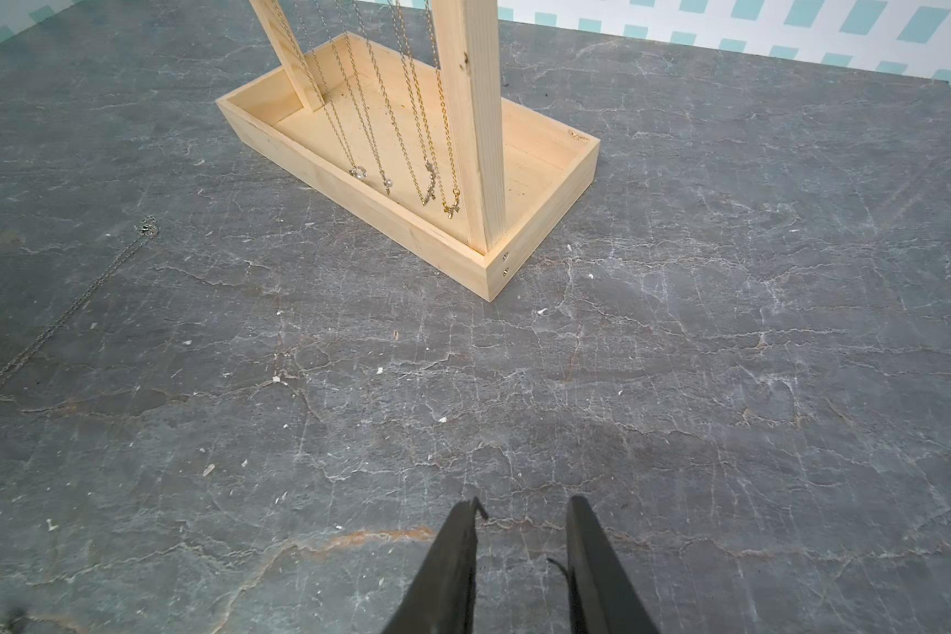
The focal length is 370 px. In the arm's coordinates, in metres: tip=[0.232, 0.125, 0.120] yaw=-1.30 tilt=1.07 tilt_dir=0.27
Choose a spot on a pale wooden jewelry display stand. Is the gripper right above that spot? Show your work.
Pale wooden jewelry display stand: at (526, 159)
Where the gripper would land: (522, 563)
Gap right in the picture ≈ 0.002 m
Gap up in the picture ≈ 0.298 m
Picture right, in the arm's axes = (cos(yaw), sin(yaw)) = (cos(-1.30), sin(-1.30)) = (0.267, -0.964)
Picture up, in the arm's axes = (-sin(yaw), cos(yaw)) = (0.964, 0.267)
Move = gap right · picture right + gap up · picture up = 0.002 · (0.267, -0.964) + 0.298 · (0.964, 0.267) = (0.288, 0.078) m
Target = tip + move = (0.232, 0.125) + (0.288, 0.078) = (0.520, 0.203) m
Length of the move = √(0.288² + 0.078²) = 0.298 m
Lined up (within 0.02 m)? 0.298 ≥ 0.02, so no
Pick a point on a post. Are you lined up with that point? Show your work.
Post: at (460, 79)
Where the gripper would land: (522, 563)
Gap right in the picture ≈ -0.029 m
Gap up in the picture ≈ 0.165 m
Picture right, in the arm's axes = (cos(yaw), sin(yaw)) = (cos(-1.30), sin(-1.30)) = (0.267, -0.964)
Picture up, in the arm's axes = (-sin(yaw), cos(yaw)) = (0.964, 0.267)
Move = gap right · picture right + gap up · picture up = -0.029 · (0.267, -0.964) + 0.165 · (0.964, 0.267) = (0.151, 0.072) m
Target = tip + move = (0.232, 0.125) + (0.151, 0.072) = (0.383, 0.197) m
Length of the move = √(0.151² + 0.072²) = 0.167 m
Lined up (within 0.02 m)? 0.167 ≥ 0.02, so no
